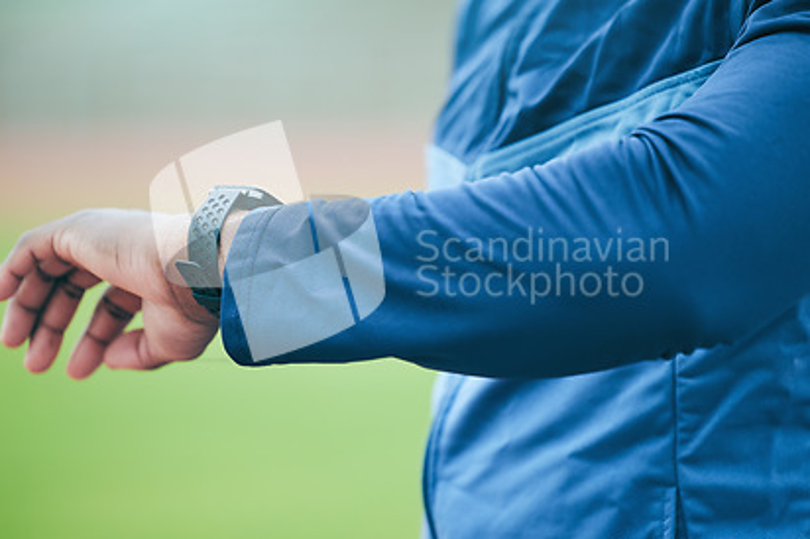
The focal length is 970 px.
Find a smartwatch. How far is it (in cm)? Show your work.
Location: (211, 240)
Edge pixels: (193, 296), (236, 185)
Size in the image = √((236 − 193)² + (296 − 185)²) = 119 px
Real size ≈ 7.0 cm
Depth = focal length × real size / size in the image = 970 × 7.0 / 119 = 57.1 cm
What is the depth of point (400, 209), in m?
0.524
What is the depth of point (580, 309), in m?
0.504
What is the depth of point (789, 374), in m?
0.599
